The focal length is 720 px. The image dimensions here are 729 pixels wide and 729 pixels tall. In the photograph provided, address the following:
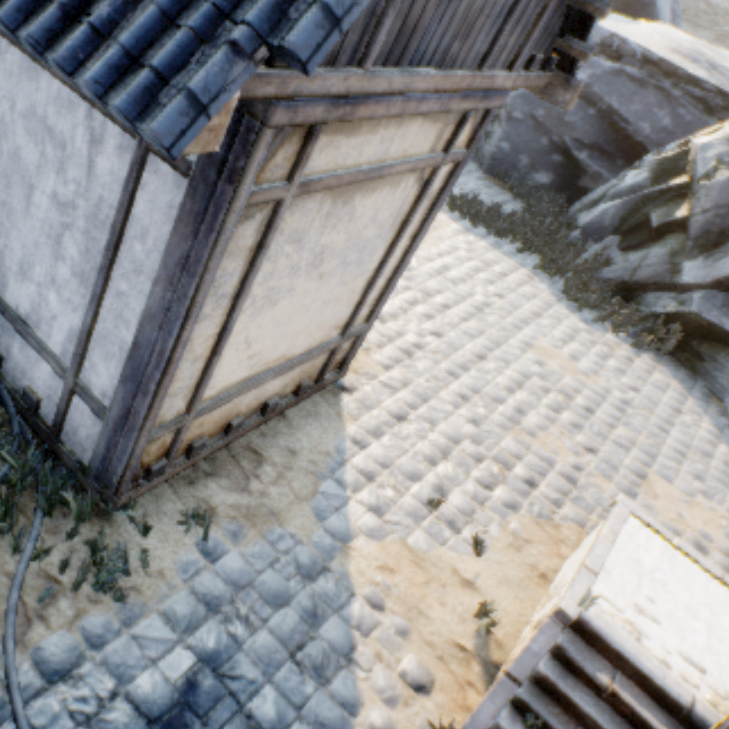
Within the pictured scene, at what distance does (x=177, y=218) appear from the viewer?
364 cm

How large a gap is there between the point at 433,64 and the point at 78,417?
3.21 m

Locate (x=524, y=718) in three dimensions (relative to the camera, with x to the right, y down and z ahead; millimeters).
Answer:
(891, 2099, 4813)

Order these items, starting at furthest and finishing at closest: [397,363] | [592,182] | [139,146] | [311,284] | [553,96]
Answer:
[592,182], [397,363], [553,96], [311,284], [139,146]

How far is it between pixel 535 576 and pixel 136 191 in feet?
14.6

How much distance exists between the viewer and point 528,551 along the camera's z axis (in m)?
6.53

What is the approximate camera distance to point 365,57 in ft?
12.0

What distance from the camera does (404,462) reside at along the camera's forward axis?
6.64 m

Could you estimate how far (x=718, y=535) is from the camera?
8116 millimetres

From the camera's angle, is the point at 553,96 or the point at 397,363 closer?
the point at 553,96

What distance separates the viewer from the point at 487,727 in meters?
4.79

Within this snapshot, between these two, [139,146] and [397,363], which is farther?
[397,363]

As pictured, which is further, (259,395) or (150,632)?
(259,395)

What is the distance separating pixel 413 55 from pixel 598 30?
12.7 meters

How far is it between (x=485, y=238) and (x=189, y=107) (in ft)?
32.4

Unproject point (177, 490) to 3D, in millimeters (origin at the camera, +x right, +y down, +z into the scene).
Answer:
(-1377, 896, 5173)

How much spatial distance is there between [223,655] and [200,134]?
3225mm

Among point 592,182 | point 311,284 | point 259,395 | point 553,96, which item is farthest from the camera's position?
point 592,182

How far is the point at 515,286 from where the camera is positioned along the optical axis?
10.9m

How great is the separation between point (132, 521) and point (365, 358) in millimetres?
3488

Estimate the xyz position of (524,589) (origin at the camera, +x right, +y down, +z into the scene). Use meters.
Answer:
(1.16, 1.72, 6.15)

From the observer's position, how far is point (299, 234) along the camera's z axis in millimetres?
4396

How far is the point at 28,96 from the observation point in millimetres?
3994
